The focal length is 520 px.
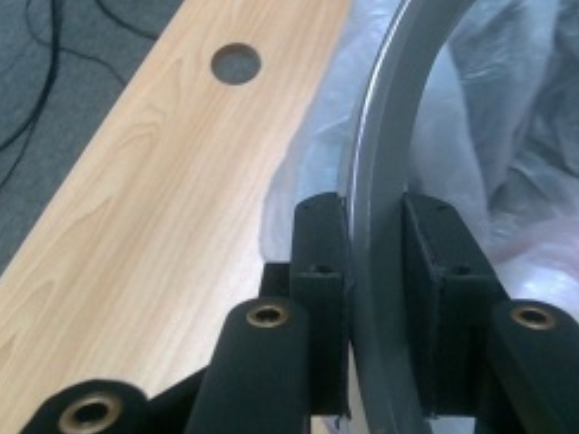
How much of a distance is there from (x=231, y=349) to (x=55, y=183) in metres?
1.18

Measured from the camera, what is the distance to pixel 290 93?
0.49m

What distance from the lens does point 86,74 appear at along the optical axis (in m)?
1.23

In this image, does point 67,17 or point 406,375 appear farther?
point 67,17

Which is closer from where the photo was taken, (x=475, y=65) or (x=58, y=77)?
(x=475, y=65)

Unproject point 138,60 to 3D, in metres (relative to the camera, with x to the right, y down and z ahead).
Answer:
(-0.353, -0.370, 1.238)

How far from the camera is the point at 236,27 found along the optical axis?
0.52 meters

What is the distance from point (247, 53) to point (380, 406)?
18.42 inches

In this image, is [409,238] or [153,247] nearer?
[409,238]

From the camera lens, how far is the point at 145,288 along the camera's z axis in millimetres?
431

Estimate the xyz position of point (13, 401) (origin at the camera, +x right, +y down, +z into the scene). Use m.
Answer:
(-0.210, 0.142, 0.407)

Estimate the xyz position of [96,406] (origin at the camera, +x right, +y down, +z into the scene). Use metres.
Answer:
(-0.023, 0.023, 0.063)

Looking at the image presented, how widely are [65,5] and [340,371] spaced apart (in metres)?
1.45

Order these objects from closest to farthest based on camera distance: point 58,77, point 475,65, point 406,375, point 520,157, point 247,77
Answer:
point 406,375
point 475,65
point 520,157
point 247,77
point 58,77

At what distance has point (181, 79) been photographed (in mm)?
501

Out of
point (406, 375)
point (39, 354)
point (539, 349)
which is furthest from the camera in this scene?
point (39, 354)

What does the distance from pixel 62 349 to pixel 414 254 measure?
15.68 inches

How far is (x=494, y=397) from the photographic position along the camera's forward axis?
2.84 inches

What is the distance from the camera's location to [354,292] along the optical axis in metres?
0.09

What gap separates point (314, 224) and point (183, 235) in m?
0.36

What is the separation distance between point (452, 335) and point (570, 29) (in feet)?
0.56

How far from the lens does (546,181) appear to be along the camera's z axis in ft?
0.77

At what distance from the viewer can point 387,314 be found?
93 mm
